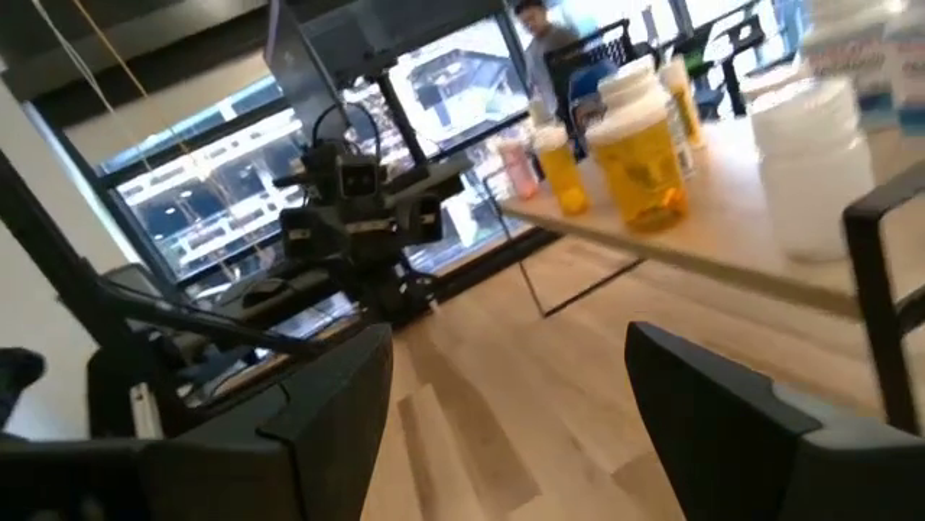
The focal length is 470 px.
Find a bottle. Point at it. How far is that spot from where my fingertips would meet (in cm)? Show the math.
Where the fingertips would meet: at (517, 339), depth ≈ 10.9 cm
Bottle: at (630, 138), depth ≈ 26.0 cm
Ahead = object depth - fingertip depth = 26.0 - 10.9 = 15.1 cm
Right of the fingertips ≈ 7.8 cm
Down from the fingertips ≈ -8.6 cm
Total distance = √(ahead² + right² + down²) = √(15.1² + 7.8² + (-8.6)²) = 19.0 cm
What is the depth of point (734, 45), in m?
2.494
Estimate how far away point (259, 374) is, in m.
0.765
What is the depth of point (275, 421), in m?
0.062
